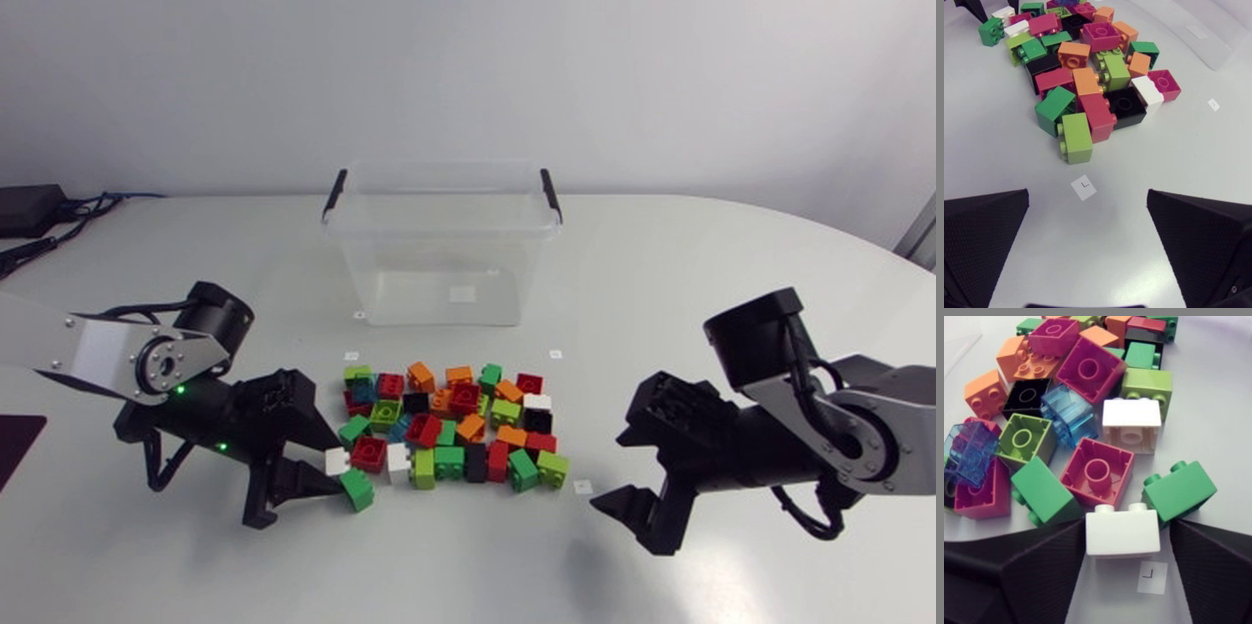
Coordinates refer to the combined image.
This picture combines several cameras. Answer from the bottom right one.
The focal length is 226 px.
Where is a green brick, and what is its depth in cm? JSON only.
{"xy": [1178, 490], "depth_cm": 10.3}
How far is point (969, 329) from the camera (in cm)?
20.1
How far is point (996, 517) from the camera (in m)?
0.125
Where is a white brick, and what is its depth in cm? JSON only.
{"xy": [1122, 529], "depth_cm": 9.5}
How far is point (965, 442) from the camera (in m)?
0.104
